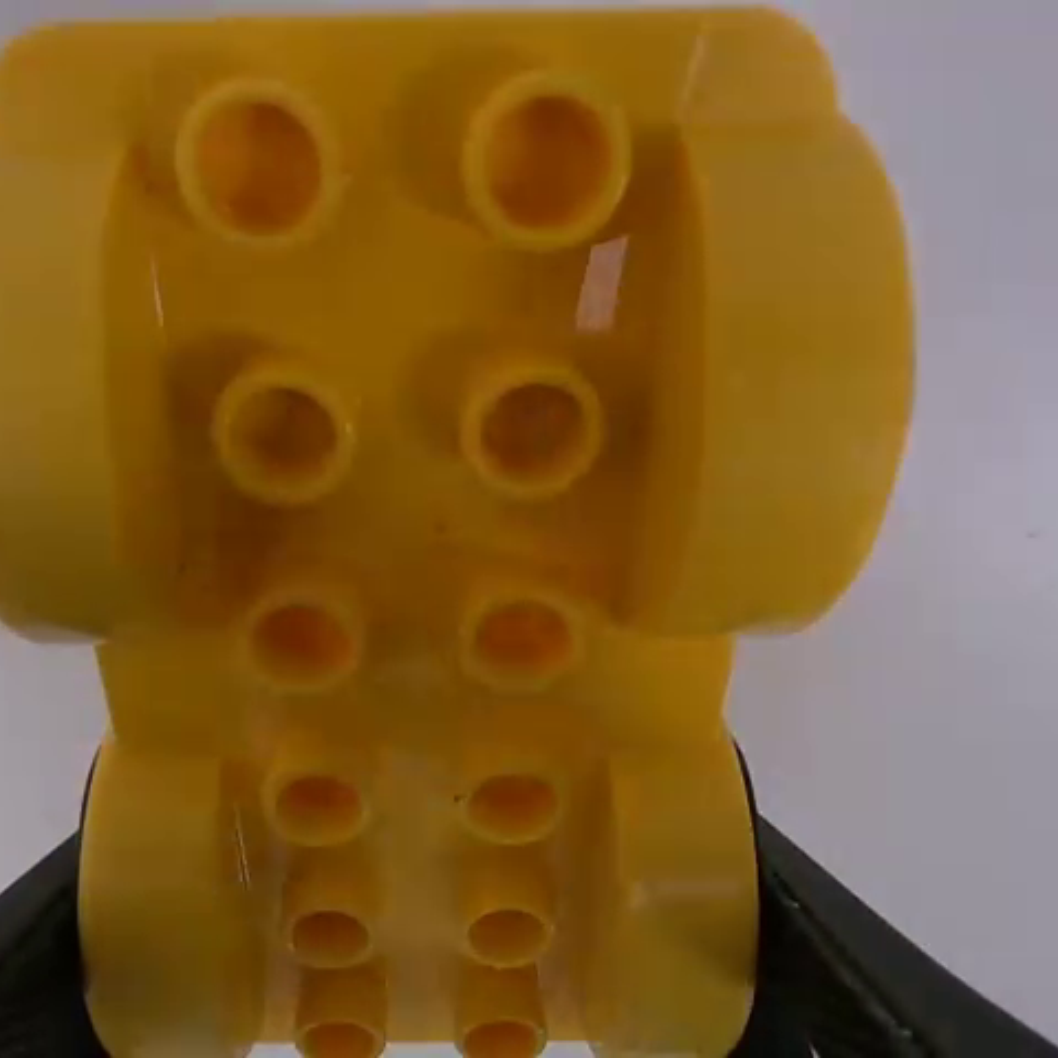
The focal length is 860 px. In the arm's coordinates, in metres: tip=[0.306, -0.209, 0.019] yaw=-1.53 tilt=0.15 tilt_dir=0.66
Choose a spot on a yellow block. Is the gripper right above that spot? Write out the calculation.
Yellow block: at (406, 532)
Spot straight below the gripper: (415, 849)
Offset right in the picture ≈ 0.001 m
Offset up in the picture ≈ 0.043 m
Picture right, in the arm's axes = (cos(yaw), sin(yaw)) = (cos(-1.53), sin(-1.53)) = (0.041, -0.999)
Picture up, in the arm's axes = (-sin(yaw), cos(yaw)) = (0.999, 0.041)
Move = offset right * picture right + offset up * picture up = 0.001 * (0.041, -0.999) + 0.043 * (0.999, 0.041) = (0.043, 0.001) m
Target = tip + move = (0.306, -0.209) + (0.043, 0.001) = (0.349, -0.208) m
Distance to move = sqrt(0.043^2 + 0.001^2) = 0.043 m
Lined up (within 0.02 m)? 0.043 >= 0.02, so no
